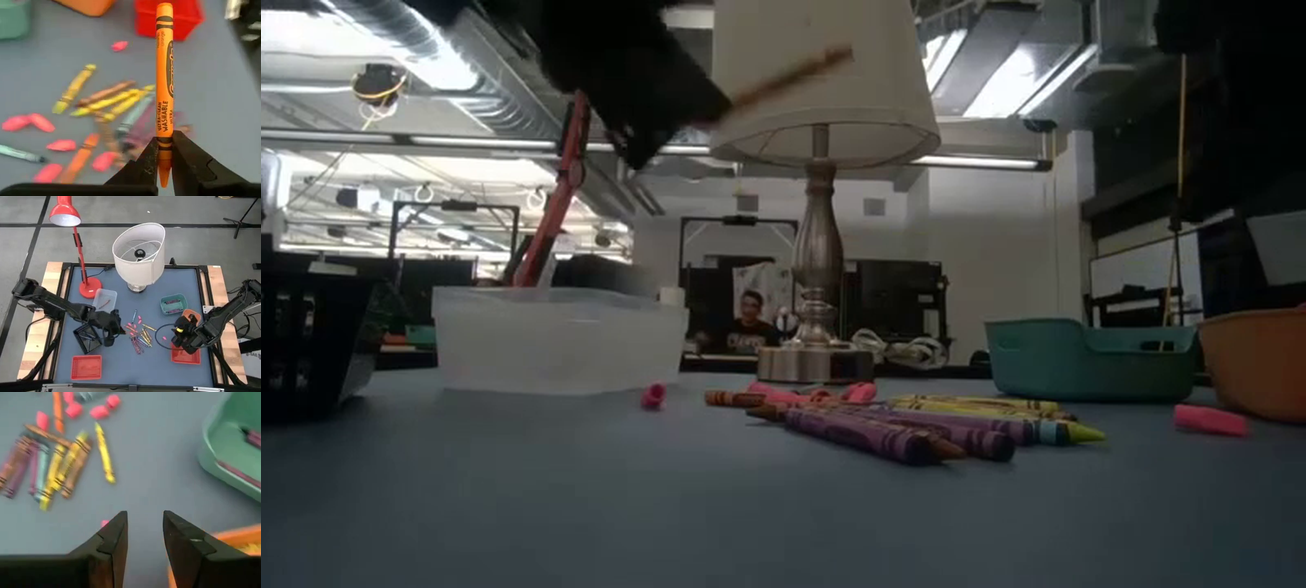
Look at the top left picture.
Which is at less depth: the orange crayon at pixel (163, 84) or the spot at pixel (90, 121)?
orange crayon at pixel (163, 84)

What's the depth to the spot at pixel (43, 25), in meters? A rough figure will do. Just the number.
0.35

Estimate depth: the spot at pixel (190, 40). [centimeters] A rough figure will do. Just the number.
39

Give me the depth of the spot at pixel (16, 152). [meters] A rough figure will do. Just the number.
0.22

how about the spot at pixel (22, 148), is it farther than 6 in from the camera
Yes

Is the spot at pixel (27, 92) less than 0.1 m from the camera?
No

